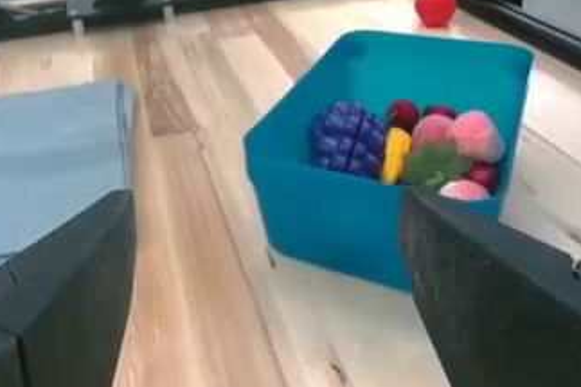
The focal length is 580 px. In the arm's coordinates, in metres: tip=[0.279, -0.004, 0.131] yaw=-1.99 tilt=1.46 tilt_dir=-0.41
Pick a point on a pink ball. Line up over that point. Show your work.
Pink ball: at (475, 135)
Spot straight below the gripper: below the picture
Gap right in the picture ≈ 0.137 m
Gap up in the picture ≈ 0.208 m
Picture right, in the arm's axes = (cos(yaw), sin(yaw)) = (cos(-1.99), sin(-1.99)) = (-0.407, -0.913)
Picture up, in the arm's axes = (-sin(yaw), cos(yaw)) = (0.913, -0.407)
Move = gap right × picture right + gap up × picture up = 0.137 × (-0.407, -0.913) + 0.208 × (0.913, -0.407) = (0.134, -0.210) m
Target = tip + move = (0.279, -0.004) + (0.134, -0.210) = (0.413, -0.214) m
Length of the move = √(0.134² + (-0.210)²) = 0.249 m
Already lined up (within 0.02 m)? 0.249 ≥ 0.02, so no
